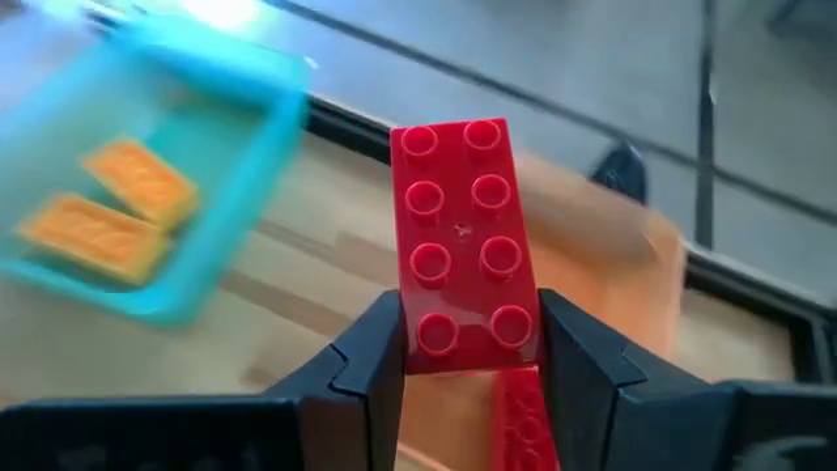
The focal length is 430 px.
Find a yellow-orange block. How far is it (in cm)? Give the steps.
Pixel: (109, 241)
Endpoints: (40, 213), (158, 260)
Span in pixels = sqrt((158 - 40)^2 + (260 - 213)^2) = 127 px
Actual span ≈ 7.0 cm
Depth = focal length * actual span / span in pixels = 430 * 7.0 / 127 = 23.7 cm
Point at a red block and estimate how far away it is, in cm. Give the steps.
Pixel: (468, 296)
Endpoints: (456, 121), (474, 368)
Span in pixels = sqrt((474 - 456)^2 + (368 - 121)^2) = 248 px
Actual span ≈ 6.1 cm
Depth = focal length * actual span / span in pixels = 430 * 6.1 / 248 = 10.6 cm
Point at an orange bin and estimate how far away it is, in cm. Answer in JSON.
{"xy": [606, 246], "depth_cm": 29.6}
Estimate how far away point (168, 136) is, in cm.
31.9
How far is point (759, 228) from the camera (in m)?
1.381
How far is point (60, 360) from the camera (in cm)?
22.6
